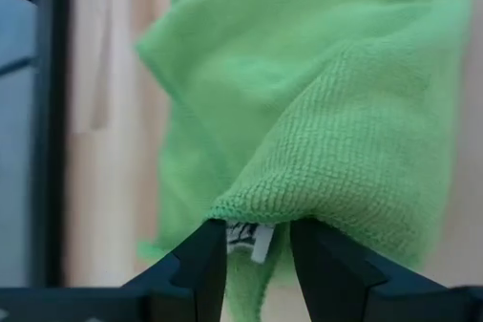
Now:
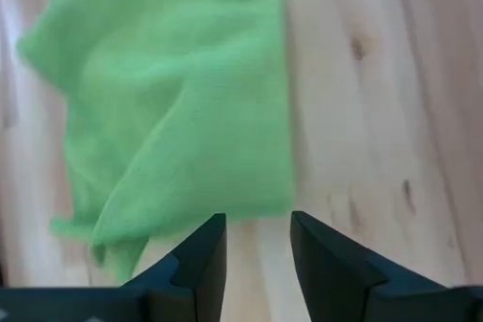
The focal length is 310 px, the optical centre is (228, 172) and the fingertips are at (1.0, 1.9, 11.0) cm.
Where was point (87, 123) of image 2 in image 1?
[190, 133]
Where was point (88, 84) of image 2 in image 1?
[200, 88]
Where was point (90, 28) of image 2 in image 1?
[219, 29]
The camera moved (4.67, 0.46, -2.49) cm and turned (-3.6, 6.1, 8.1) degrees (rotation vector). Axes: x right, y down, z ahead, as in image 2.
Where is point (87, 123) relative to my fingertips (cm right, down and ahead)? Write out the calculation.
Match in image 1: (190, 133)
Lens distortion: small
With the camera's turn undone = (190, 133) rotated by (3.6, -6.1, -8.1) degrees = (149, 120)
Shift in x = 149 - 87 = 62 px
Pixels from centre = 149 - 228 = -79 px
Depth = (focal length × move right - pixels from centre × move ahead) / shift = (310 × 4.67 - (-79) × (-2.49)) / 62 = (1447.7 - 196.71) / 62 = 1250.99 / 62 = 20.2 cm
Right of the camera = (x - centre x) × depth / focal length = (87 - 228) × 20.2 / 310 = -9.2 cm
Down from the camera = (y - centre y) × depth / focal length = (123 - 172) × 20.2 / 310 = -3.2 cm
From the fingertips = (right, down, depth) - fingertips = (-9.2, -3.2, 20.2) - (1.0, 1.9, 11.0) = (-10.2, -5.1, 9.2) cm
Between the fingers? no
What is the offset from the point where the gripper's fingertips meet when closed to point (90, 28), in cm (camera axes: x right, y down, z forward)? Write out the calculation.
Match in image 1: (219, 29)
Lens distortion: small
With the camera's turn undone = (219, 29) rotated by (3.6, -6.1, -8.1) degrees = (163, 8)
Shift in x = 163 - 90 = 73 px
Pixels from centre = 163 - 228 = -65 px
Depth = (focal length × move right - pixels from centre × move ahead) / shift = (310 × 4.67 - (-65) × (-2.49)) / 73 = (1447.7 - 161.85) / 73 = 1285.85 / 73 = 17.6 cm
Right of the camera = (x - centre x) × depth / focal length = (90 - 228) × 17.6 / 310 = -7.8 cm
Down from the camera = (y - centre y) × depth / focal length = (28 - 172) × 17.6 / 310 = -8.2 cm
From the fingertips = (right, down, depth) - fingertips = (-7.8, -8.2, 17.6) - (1.0, 1.9, 11.0) = (-8.8, -10.1, 6.6) cm
Between the fingers? no
